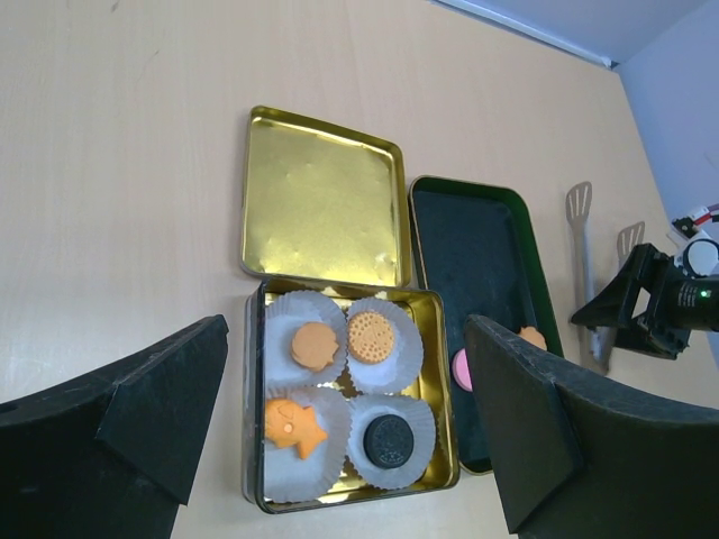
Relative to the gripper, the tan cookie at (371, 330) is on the right.
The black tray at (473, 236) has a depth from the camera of 52.6 centimetres.
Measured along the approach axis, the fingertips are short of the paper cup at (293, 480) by 1.0 centimetres.
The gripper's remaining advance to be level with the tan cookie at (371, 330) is 13.6 centimetres.
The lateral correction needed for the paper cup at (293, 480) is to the left.
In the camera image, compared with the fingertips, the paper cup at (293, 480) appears lower.
